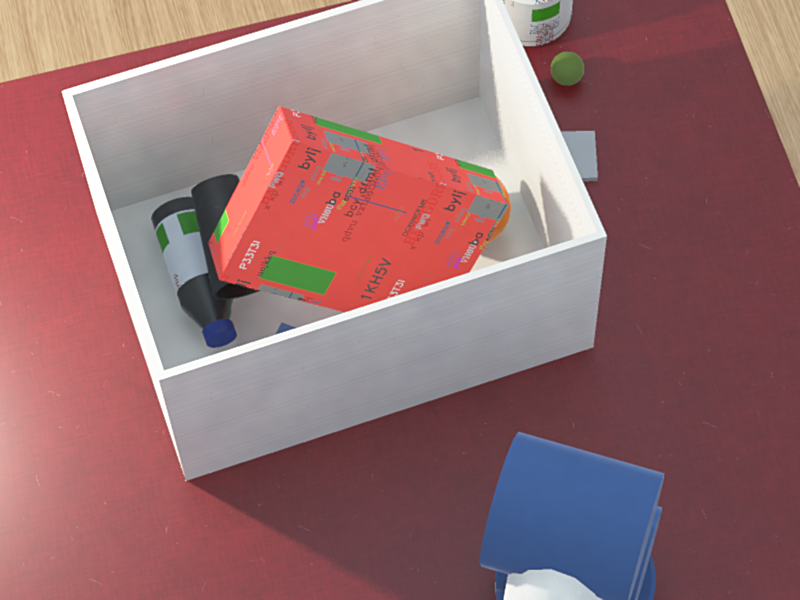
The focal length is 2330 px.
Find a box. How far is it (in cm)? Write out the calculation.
Location: (351, 216)
Edge pixels: (236, 188), (475, 260)
Apparent size = √((475 - 236)² + (260 - 188)²) = 250 px
Actual size ≈ 22.9 cm
Depth = focal length × actual size / apparent size = 2330 × 22.9 / 250 = 213.4 cm
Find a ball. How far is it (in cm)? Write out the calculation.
Location: (567, 68)
Edge pixels: (551, 68), (583, 68)
Apparent size = 583 - 551 = 32 px
Actual size ≈ 3.1 cm
Depth = focal length × actual size / apparent size = 2330 × 3.1 / 32 = 225.7 cm
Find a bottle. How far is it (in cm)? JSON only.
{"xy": [192, 271], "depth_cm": 216.7}
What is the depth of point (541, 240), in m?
2.23
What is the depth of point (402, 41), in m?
2.17
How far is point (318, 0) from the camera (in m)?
3.09
